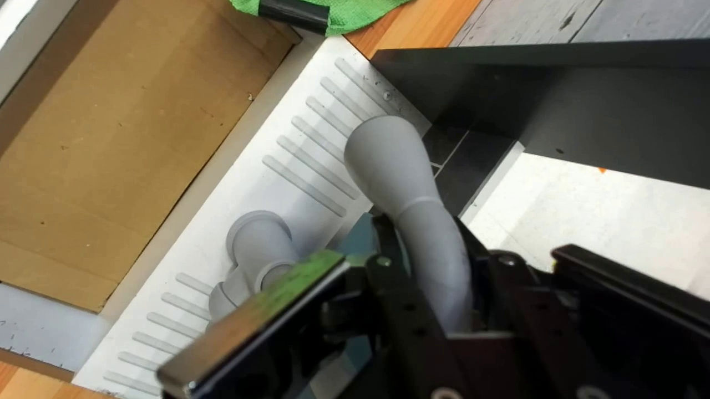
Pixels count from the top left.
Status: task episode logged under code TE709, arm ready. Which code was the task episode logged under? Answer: The task episode was logged under code TE709.
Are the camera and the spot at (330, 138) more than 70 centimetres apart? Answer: no
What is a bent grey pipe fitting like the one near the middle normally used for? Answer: joining pipes at an angle
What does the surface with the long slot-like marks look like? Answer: It is a white panel with rows of narrow grey slots or grooves.
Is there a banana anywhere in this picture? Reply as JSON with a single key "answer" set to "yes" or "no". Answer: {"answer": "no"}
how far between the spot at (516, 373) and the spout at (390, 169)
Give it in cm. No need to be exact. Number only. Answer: 10
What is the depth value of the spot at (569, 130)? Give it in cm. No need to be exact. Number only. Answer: 19
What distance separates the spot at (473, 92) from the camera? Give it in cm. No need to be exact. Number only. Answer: 23
